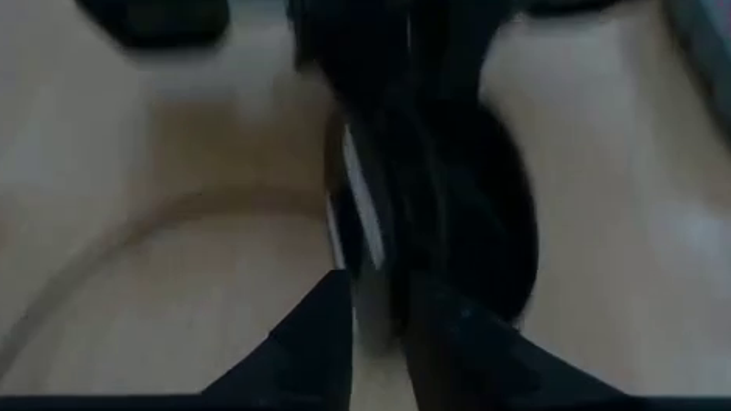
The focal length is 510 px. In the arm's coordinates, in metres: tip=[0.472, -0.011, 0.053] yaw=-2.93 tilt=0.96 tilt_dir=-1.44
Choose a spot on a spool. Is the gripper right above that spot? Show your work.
Spool: pixel (443, 217)
Spot straight below the gripper: (345, 358)
Error right in the picture ≈ 0.020 m
Error up in the picture ≈ 0.024 m
Picture right, in the arm's axes = (cos(yaw), sin(yaw)) = (cos(-2.93), sin(-2.93)) = (-0.978, -0.210)
Picture up, in the arm's axes = (-sin(yaw), cos(yaw)) = (0.210, -0.978)
Move = error right × picture right + error up × picture up = 0.020 × (-0.978, -0.210) + 0.024 × (0.210, -0.978) = (-0.015, -0.028) m
Goal = tip + move = (0.472, -0.011) + (-0.015, -0.028) = (0.457, -0.039) m
Distance to move = √((-0.015)² + (-0.028)²) = 0.032 m
Lined up (within 0.02 m)? 0.032 ≥ 0.02, so no
